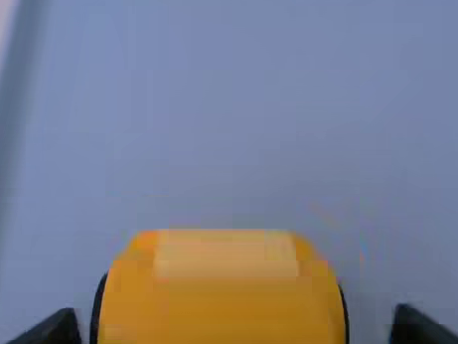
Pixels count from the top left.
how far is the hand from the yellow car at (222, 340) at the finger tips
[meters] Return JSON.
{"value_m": 0.027}
